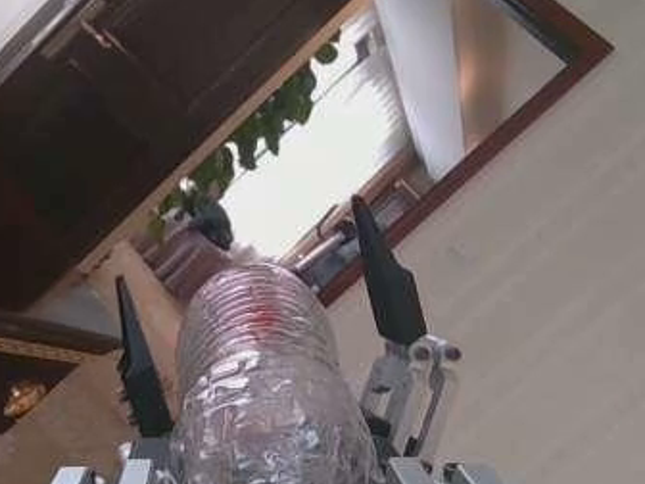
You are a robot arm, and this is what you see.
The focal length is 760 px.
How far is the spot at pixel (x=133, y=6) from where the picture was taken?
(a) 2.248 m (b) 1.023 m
a

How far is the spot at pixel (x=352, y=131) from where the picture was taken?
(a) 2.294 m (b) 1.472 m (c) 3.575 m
c

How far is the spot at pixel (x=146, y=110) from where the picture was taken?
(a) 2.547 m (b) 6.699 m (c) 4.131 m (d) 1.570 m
a

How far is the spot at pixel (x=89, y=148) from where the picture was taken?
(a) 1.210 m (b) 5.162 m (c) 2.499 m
c

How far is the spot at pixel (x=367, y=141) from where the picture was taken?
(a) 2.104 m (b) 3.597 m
b

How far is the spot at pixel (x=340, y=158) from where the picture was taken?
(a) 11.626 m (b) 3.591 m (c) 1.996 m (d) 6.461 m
b

